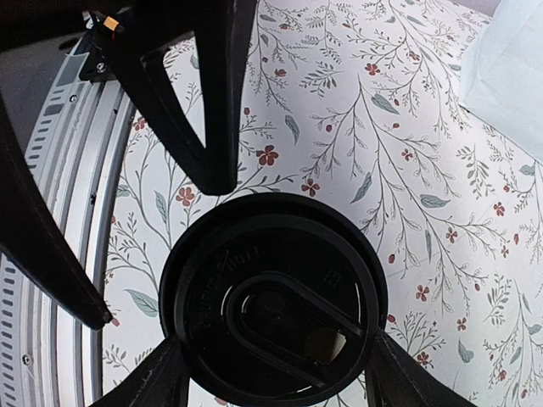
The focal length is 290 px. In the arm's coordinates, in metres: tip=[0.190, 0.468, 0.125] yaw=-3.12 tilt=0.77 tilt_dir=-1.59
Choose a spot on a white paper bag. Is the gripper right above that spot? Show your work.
White paper bag: pixel (502, 63)
Going straight down, the gripper lands at: (276, 349)
Offset right in the image ≈ 0.232 m
Offset up in the image ≈ 0.210 m
Image right, in the arm's axes = (cos(yaw), sin(yaw)) = (cos(-3.12), sin(-3.12)) = (-1.000, -0.022)
Image up, in the arm's axes = (-sin(yaw), cos(yaw)) = (0.022, -1.000)
Move = offset right × image right + offset up × image up = 0.232 × (-1.000, -0.022) + 0.210 × (0.022, -1.000) = (-0.227, -0.215) m
New position = tip + move = (0.190, 0.468) + (-0.227, -0.215) = (-0.037, 0.253) m
Distance to move = √((-0.227)² + (-0.215)²) = 0.313 m
Lined up (within 0.02 m)? 0.313 ≥ 0.02, so no
